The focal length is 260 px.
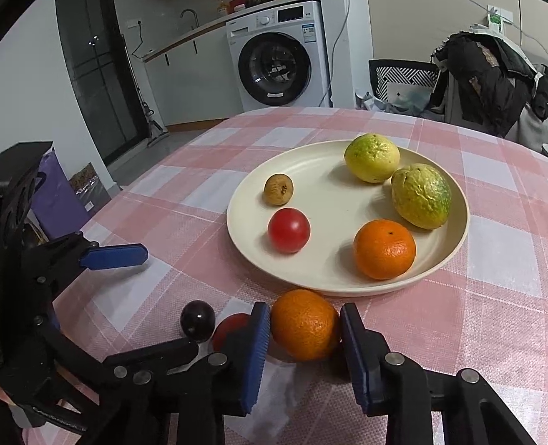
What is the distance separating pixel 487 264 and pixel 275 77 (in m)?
1.67

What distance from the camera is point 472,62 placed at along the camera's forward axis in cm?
60.1

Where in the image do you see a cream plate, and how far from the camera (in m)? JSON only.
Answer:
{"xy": [334, 211], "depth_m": 0.215}

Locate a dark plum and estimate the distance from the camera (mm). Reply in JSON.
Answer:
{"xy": [197, 320], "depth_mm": 142}

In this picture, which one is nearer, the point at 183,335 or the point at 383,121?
the point at 183,335

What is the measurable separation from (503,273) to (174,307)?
253 millimetres

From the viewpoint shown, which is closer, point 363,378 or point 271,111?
point 363,378

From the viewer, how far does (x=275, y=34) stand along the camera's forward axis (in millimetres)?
1138

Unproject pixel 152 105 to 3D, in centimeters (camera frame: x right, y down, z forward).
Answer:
(-122.1, -117.4, 213.7)

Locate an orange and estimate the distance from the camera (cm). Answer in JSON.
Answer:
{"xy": [384, 248], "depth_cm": 13.6}

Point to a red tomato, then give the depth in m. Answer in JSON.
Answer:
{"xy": [288, 230], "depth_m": 0.173}

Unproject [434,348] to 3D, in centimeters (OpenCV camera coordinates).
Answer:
(9.0, 7.1, 11.1)

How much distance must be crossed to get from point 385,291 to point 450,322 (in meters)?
0.05

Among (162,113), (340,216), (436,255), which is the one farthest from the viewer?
(162,113)

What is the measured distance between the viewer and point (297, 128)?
0.40 m

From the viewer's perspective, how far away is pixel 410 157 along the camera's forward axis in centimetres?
22.5

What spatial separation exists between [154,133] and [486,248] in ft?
8.78

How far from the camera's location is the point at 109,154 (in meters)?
1.99

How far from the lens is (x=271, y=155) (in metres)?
0.34

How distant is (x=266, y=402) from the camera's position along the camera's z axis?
114 millimetres

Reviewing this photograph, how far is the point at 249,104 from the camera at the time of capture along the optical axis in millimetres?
1559
